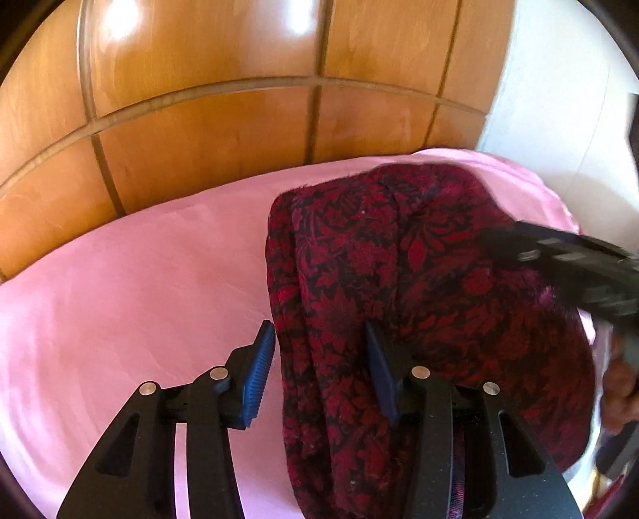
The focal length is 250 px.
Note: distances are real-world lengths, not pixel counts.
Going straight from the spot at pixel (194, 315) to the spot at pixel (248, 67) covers 36.8 centimetres.
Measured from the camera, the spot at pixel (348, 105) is 42.2 centimetres away.
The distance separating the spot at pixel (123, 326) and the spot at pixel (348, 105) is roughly 52.0 centimetres.
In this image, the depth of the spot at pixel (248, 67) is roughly 27.7 centimetres.
